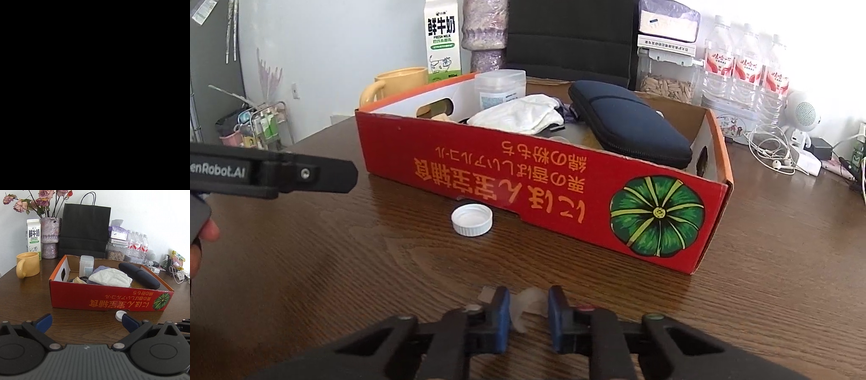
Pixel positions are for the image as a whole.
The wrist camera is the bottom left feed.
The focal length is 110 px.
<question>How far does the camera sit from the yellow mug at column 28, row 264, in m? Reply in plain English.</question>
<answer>That's 0.334 metres.</answer>
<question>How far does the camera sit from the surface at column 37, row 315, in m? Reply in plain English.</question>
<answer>That's 0.209 metres.</answer>
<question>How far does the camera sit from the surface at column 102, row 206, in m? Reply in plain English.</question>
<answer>That's 0.558 metres.</answer>
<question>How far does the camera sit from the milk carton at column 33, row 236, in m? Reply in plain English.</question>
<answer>That's 0.454 metres.</answer>
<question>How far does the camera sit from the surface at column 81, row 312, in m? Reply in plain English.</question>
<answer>That's 0.242 metres.</answer>
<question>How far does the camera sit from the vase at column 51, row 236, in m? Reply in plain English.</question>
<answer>That's 0.514 metres.</answer>
